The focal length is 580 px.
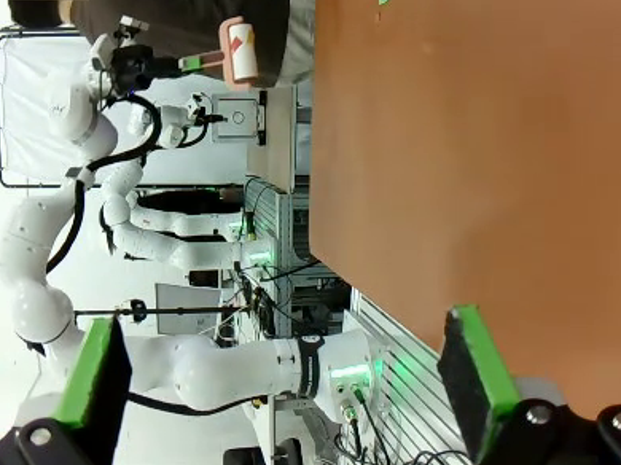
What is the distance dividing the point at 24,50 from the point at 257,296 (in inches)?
62.88

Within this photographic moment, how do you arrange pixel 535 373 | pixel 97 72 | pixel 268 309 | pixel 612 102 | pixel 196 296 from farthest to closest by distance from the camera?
pixel 196 296 → pixel 268 309 → pixel 97 72 → pixel 535 373 → pixel 612 102

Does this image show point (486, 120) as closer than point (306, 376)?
Yes

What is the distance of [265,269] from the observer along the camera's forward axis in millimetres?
2111

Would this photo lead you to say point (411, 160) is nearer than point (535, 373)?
No

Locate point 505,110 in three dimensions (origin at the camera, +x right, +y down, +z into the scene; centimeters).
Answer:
(20.4, -12.4, 56.7)

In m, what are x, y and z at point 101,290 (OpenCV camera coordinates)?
(-1.210, 0.351, 3.191)

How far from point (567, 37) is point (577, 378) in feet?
0.976

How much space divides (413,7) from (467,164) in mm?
290

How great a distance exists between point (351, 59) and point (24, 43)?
6.539 ft

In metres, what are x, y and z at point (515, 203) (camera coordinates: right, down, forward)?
(0.205, -0.027, 0.553)

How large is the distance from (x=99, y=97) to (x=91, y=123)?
0.177 feet

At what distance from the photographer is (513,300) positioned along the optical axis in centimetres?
55.5

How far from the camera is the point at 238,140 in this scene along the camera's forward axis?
2683mm

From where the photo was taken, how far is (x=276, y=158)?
204.3 centimetres

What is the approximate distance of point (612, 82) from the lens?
1.332 feet

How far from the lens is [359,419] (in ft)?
3.677

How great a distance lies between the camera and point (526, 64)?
0.525m

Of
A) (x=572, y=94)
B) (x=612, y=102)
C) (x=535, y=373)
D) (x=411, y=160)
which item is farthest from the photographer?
(x=411, y=160)

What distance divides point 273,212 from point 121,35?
1071 mm

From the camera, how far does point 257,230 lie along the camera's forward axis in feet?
7.581

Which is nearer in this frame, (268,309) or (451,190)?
(451,190)

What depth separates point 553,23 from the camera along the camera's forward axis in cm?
47.7
